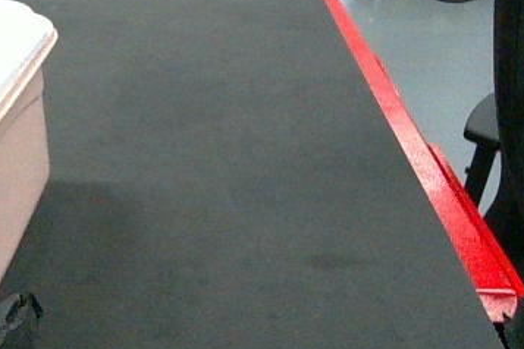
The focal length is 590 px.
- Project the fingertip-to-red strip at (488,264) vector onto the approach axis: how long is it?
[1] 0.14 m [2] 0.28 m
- 2
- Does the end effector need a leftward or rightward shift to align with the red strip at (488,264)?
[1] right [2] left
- 1
